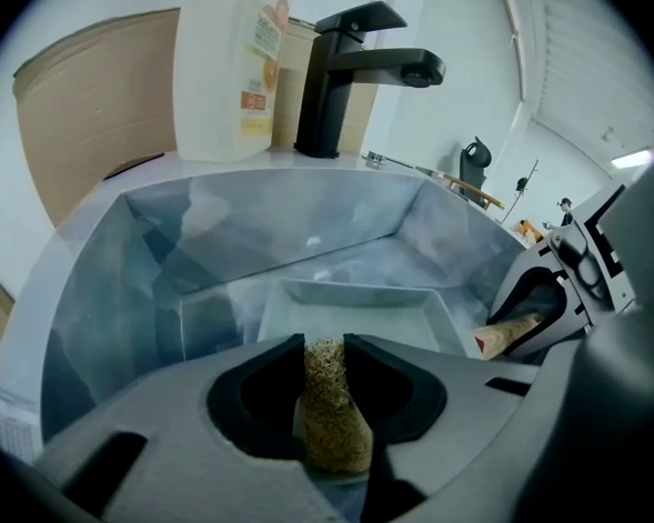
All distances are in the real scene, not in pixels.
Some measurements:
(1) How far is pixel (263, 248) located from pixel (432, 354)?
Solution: 17.7 centimeters.
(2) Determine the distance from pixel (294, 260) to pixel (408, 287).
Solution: 17.5 centimeters.
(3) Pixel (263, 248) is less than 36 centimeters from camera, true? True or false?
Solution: True.
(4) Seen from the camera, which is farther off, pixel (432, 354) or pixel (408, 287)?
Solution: Pixel (408, 287).
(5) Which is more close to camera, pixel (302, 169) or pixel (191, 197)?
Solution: Pixel (191, 197).
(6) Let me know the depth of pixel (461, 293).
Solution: 25.1 centimeters.
